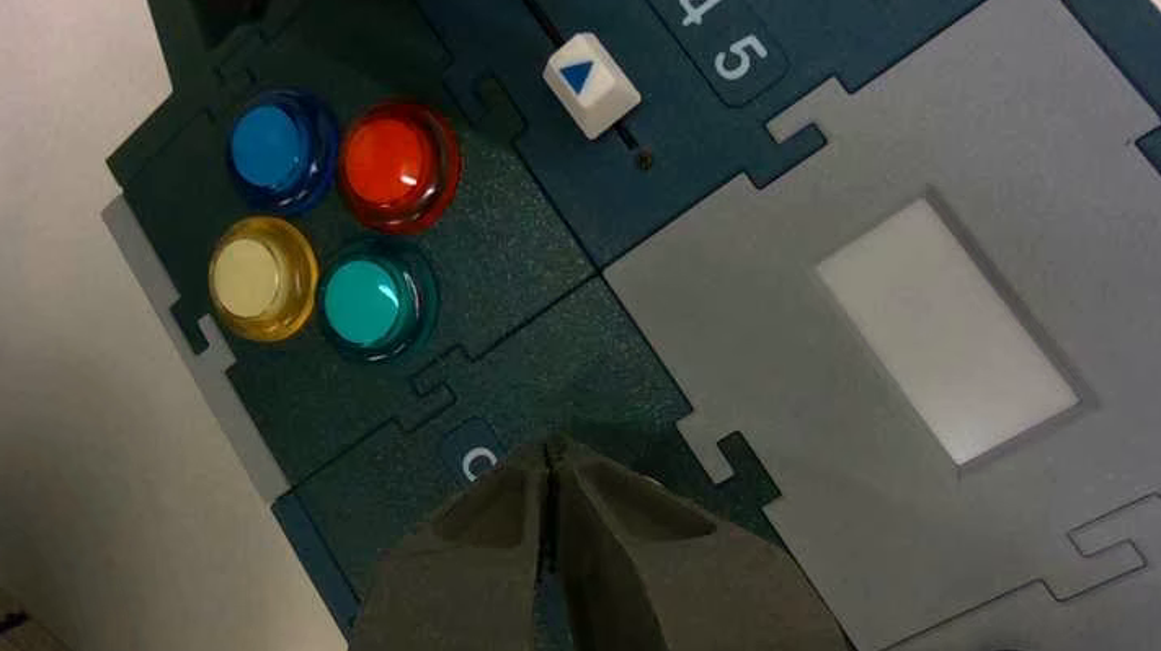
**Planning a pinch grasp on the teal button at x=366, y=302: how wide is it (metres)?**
Maybe 0.021 metres.

